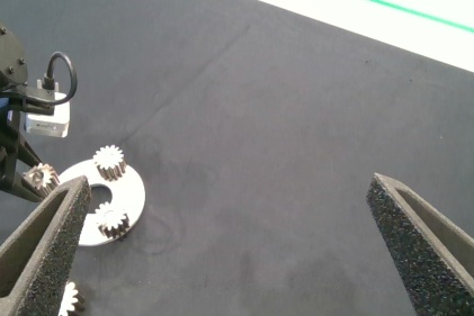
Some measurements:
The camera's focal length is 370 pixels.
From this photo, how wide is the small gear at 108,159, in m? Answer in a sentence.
The width of the small gear at 108,159 is 0.039m.
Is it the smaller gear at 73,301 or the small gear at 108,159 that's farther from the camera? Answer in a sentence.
Comparing the small gear at 108,159 and the smaller gear at 73,301, the more distant object is the small gear.
